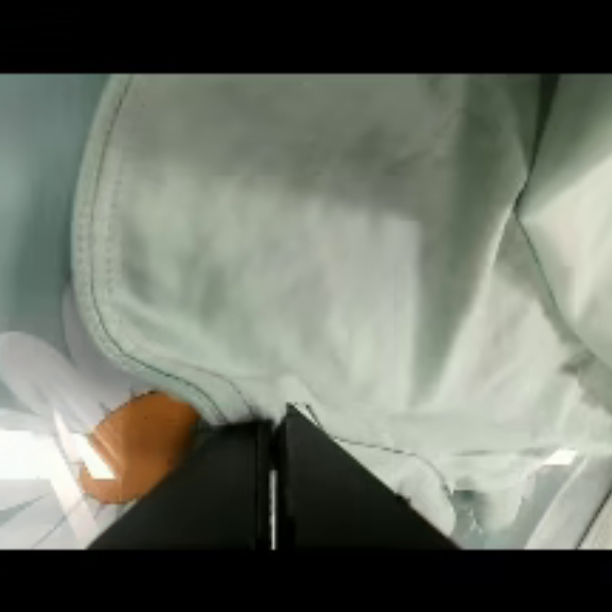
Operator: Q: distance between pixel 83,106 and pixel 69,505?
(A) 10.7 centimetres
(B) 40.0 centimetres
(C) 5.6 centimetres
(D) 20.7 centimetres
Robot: A
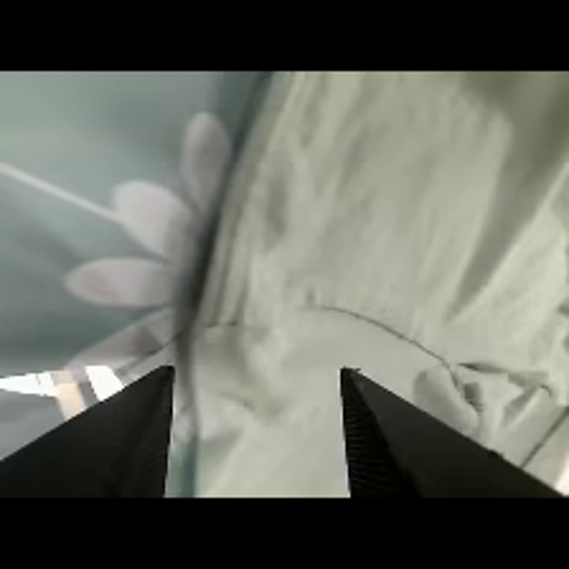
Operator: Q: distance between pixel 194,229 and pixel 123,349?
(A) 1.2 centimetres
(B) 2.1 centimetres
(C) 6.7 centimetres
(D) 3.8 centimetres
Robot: D
